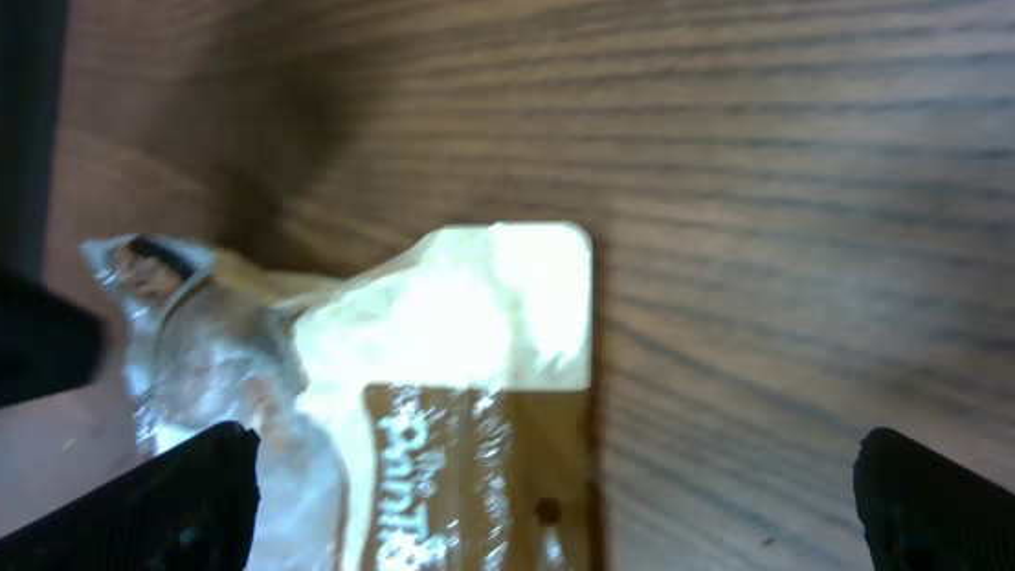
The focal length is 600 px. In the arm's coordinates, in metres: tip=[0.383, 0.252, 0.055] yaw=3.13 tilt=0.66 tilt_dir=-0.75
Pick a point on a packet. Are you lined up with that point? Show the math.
Packet: pixel (402, 375)
Where the gripper would land if it went straight down: (699, 374)
Offset right in the picture: about -0.081 m
Offset up in the picture: about -0.005 m
Picture right, in the arm's axes = (cos(yaw), sin(yaw)) = (cos(3.13), sin(3.13)) = (-1.000, 0.012)
Picture up, in the arm's axes = (-sin(yaw), cos(yaw)) = (-0.012, -1.000)
Move = offset right * picture right + offset up * picture up = -0.081 * (-1.000, 0.012) + (-0.005) * (-0.012, -1.000) = (0.081, 0.004) m
New position = tip + move = (0.383, 0.252) + (0.081, 0.004) = (0.464, 0.256) m
Length of the move = sqrt(0.081^2 + 0.004^2) = 0.081 m
Lined up (within 0.02 m)? 0.081 >= 0.02, so no
